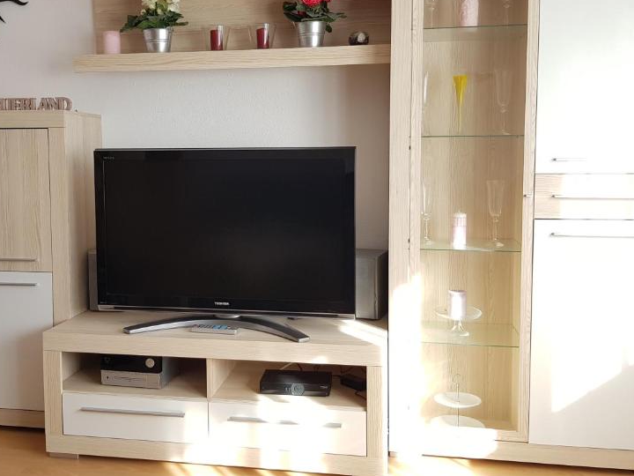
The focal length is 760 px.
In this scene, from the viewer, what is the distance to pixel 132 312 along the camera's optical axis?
3202 millimetres

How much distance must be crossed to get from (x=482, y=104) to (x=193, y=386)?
5.11 feet

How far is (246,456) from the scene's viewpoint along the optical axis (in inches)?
111

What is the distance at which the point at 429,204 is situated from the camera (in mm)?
3014

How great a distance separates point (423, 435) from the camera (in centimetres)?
294

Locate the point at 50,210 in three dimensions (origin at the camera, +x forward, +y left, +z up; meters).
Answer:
(3.00, 1.07, 0.11)

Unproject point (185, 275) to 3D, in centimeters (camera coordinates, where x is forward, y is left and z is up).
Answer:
(300, 52, -15)

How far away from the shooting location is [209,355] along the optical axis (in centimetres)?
281

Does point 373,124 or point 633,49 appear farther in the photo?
point 373,124

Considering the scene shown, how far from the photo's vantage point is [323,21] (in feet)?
9.71

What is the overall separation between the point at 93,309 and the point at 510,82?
6.25ft

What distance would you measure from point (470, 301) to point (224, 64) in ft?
4.46

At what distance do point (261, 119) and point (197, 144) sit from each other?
0.31 meters

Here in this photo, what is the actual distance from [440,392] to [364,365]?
0.51 m

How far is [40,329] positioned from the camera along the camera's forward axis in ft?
10.1

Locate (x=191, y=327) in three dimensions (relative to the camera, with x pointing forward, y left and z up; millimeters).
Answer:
(2969, 492, -350)

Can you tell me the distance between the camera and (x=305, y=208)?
2890 millimetres

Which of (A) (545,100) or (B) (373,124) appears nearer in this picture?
(A) (545,100)

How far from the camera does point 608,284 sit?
276cm

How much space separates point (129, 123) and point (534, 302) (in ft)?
6.11
